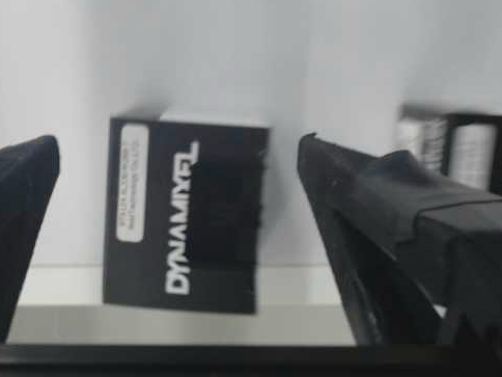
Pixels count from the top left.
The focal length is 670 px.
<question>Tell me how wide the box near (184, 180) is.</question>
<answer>4.5 centimeters</answer>
